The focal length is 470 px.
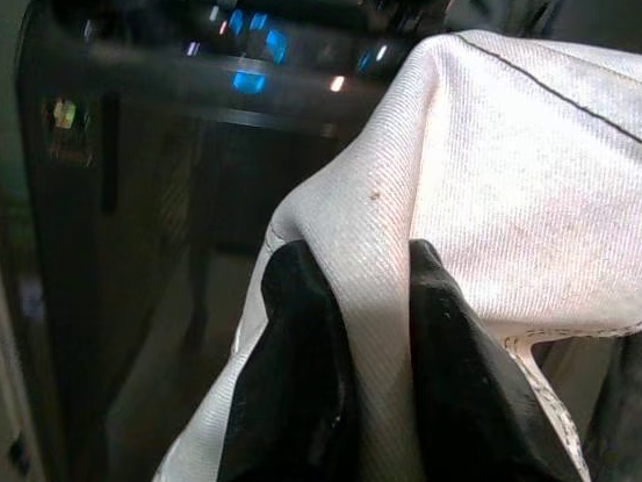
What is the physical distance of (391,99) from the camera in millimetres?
101

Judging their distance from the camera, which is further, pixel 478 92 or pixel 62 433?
pixel 62 433

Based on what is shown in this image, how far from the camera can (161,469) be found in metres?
0.115

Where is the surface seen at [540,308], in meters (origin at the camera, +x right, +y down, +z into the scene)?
(0.050, 0.015, 0.106)

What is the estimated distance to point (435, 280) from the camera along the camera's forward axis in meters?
0.072

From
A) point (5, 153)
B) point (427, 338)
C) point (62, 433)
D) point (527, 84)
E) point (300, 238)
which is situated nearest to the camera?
point (427, 338)

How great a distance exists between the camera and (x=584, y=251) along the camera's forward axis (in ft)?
0.350

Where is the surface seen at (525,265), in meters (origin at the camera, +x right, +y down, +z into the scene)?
(0.046, 0.005, 0.105)

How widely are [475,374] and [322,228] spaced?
34mm

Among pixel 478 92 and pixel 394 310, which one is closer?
pixel 394 310

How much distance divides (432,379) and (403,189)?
1.30 inches

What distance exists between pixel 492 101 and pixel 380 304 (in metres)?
0.069

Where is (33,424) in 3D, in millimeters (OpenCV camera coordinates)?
(-356, 227, 582)

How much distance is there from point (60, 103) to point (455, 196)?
415 millimetres

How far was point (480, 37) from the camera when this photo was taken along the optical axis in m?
0.116

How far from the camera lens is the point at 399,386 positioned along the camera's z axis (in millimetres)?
65

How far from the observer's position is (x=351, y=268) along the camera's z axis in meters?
0.071

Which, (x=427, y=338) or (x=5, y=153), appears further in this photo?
(x=5, y=153)

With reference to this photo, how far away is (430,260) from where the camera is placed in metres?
0.077

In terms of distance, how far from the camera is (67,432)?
0.593 meters

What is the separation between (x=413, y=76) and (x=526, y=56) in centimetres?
3.1

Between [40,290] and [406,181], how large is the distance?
52.3 cm

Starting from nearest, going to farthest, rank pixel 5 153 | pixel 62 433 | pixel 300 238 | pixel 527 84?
pixel 300 238
pixel 527 84
pixel 5 153
pixel 62 433
